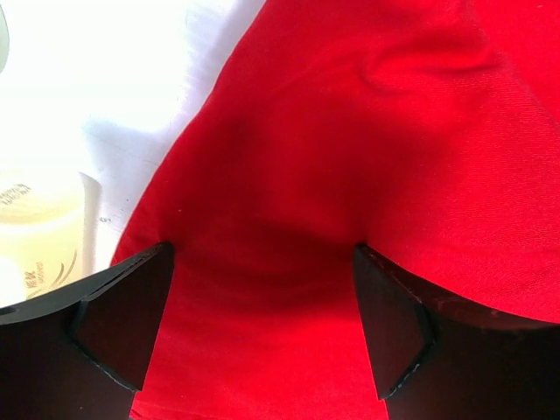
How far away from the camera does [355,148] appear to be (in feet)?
0.40

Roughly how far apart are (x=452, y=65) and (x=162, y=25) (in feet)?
0.31

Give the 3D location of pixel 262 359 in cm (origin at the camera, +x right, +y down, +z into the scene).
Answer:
(-0.6, 7.7, 18.0)

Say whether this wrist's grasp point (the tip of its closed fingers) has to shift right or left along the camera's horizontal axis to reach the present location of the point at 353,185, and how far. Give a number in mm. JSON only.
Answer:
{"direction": "right", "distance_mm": 35}

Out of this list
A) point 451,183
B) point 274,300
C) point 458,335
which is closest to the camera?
point 458,335

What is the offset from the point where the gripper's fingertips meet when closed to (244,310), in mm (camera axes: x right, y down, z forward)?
(-8, 29, 12)

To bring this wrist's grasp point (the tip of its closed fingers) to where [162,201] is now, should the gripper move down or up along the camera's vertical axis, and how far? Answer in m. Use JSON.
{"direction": "up", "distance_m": 0.021}

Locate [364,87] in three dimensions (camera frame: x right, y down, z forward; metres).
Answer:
(0.029, -0.041, 0.110)

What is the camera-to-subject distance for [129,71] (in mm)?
125

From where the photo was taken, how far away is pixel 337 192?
0.426 ft

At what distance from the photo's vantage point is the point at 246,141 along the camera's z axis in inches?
4.77

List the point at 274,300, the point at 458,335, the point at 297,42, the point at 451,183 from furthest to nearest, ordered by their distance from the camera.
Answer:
1. the point at 274,300
2. the point at 451,183
3. the point at 297,42
4. the point at 458,335

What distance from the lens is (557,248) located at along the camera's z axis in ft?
0.43

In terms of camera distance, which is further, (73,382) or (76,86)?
(76,86)

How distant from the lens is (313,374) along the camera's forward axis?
18.3 centimetres

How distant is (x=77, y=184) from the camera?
147 mm

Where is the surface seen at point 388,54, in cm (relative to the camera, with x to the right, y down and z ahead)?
(3.5, -4.8, 10.3)

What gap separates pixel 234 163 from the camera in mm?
125

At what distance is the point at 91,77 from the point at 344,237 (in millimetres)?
115

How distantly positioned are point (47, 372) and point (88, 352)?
0.049 ft

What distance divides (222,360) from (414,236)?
0.386ft

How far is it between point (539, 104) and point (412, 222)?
0.06 m

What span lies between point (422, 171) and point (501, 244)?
0.05m

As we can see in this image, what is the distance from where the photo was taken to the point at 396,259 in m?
0.14

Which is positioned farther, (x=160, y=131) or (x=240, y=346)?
(x=240, y=346)

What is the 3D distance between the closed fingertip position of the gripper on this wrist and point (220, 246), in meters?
0.02
